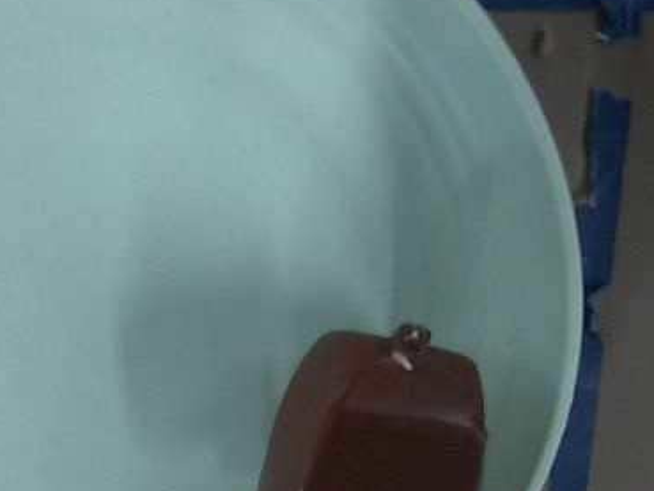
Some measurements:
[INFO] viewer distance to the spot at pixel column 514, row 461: 17.5 centimetres
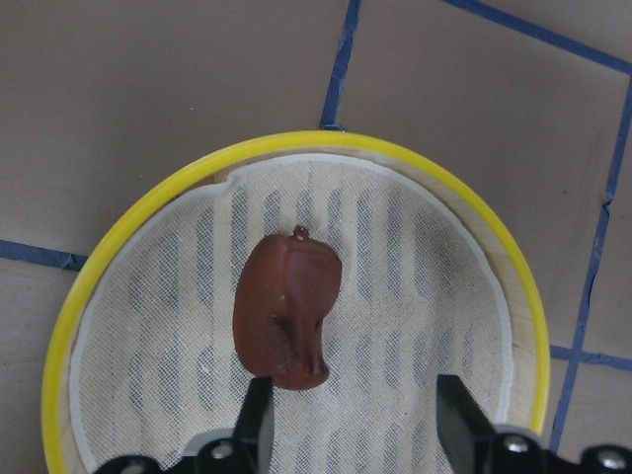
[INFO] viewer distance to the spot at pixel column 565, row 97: 36.0 centimetres
